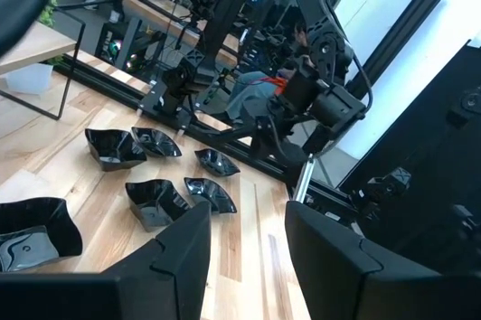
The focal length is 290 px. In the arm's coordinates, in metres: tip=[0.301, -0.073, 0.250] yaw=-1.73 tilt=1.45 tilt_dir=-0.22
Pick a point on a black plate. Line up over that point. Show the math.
Black plate: pixel (27, 231)
Where the gripper would land: below the picture
Offset right in the picture ≈ -0.143 m
Offset up in the picture ≈ 0.169 m
Picture right, in the arm's axes = (cos(yaw), sin(yaw)) = (cos(-1.73), sin(-1.73)) = (-0.159, -0.987)
Picture up, in the arm's axes = (-sin(yaw), cos(yaw)) = (0.987, -0.159)
Move = offset right * picture right + offset up * picture up = -0.143 * (-0.159, -0.987) + 0.169 * (0.987, -0.159) = (0.190, 0.114) m
Target = tip + move = (0.301, -0.073) + (0.190, 0.114) = (0.491, 0.041) m
Distance to move = sqrt(0.190^2 + 0.114^2) = 0.222 m
Lined up already (within 0.02 m)? 0.222 >= 0.02, so no
